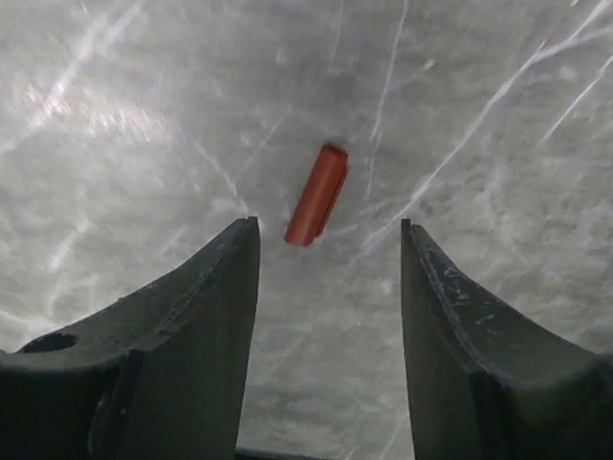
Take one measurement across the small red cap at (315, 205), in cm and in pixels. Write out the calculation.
Physical size: about 4.4 cm
Endpoints: (298, 246), (340, 147)
Apparent size = sqrt((340 - 298)^2 + (246 - 147)^2) = 108 px
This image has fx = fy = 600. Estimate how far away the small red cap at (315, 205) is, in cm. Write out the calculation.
Depth = focal length * physical size / apparent size = 600 * 4.4 / 108 = 24.4 cm
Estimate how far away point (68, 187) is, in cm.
22.5
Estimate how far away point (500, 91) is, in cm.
24.2
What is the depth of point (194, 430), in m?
0.090
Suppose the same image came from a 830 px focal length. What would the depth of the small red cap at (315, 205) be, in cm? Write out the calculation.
Depth = focal length * physical size / apparent size = 830 * 4.4 / 108 = 33.8 cm
